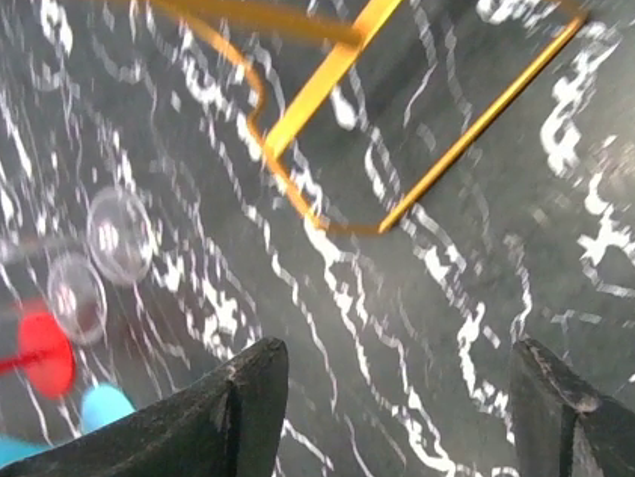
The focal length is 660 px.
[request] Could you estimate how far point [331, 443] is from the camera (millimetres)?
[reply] About 402mm.
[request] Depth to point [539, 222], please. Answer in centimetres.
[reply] Roughly 30.3cm from the viewpoint.
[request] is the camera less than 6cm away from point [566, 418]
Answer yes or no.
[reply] no
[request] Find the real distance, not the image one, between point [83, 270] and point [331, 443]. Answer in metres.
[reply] Looks like 0.249m.
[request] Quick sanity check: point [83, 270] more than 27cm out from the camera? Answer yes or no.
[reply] yes
